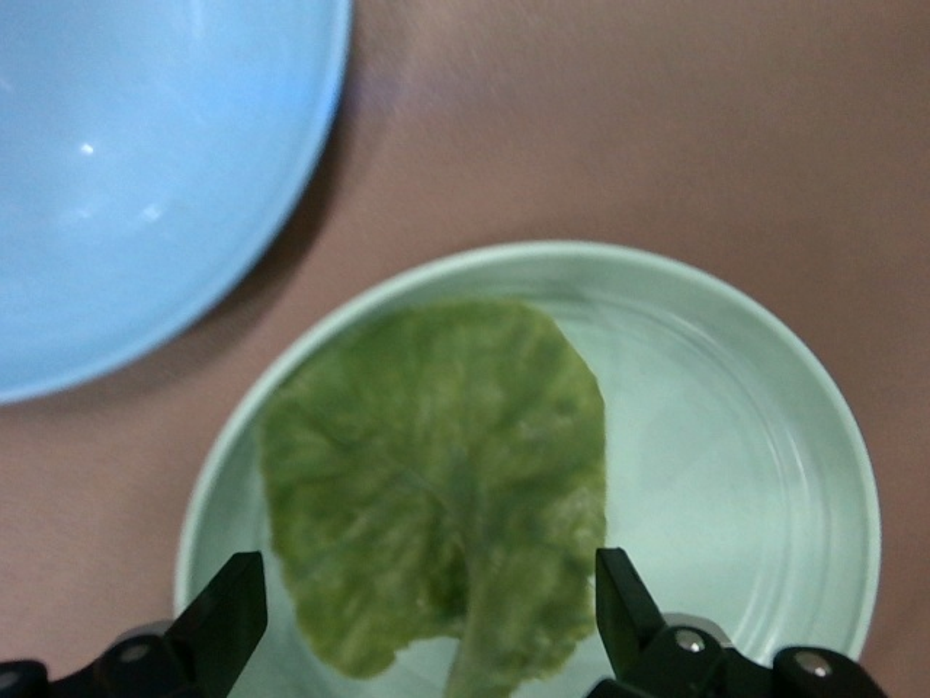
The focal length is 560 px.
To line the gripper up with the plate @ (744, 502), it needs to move 10cm right.
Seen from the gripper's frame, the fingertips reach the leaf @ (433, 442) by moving 0cm right, 3cm up and 0cm back.
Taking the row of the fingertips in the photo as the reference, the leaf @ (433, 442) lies above it.
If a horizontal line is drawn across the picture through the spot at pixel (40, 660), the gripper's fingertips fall above it.
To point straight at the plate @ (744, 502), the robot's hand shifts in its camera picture up.
